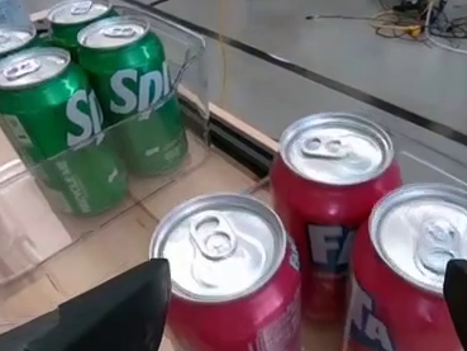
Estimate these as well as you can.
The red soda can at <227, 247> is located 5.9 cm from the end effector's fingertips.
